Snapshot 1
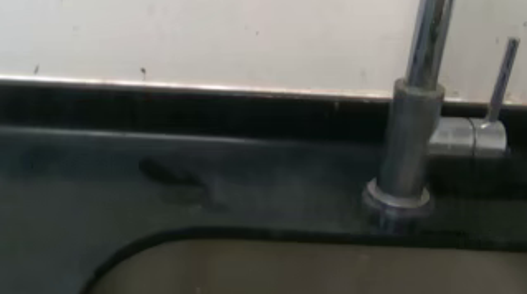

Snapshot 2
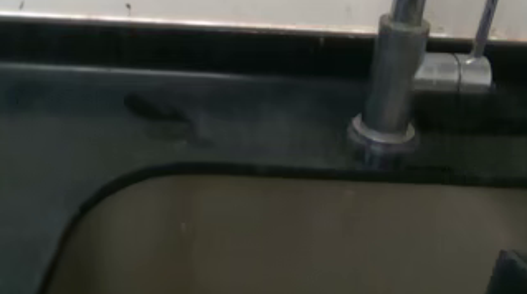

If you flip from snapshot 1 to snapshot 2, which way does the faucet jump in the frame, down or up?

up

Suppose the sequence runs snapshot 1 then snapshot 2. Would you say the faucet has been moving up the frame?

yes

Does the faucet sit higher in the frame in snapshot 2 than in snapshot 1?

yes

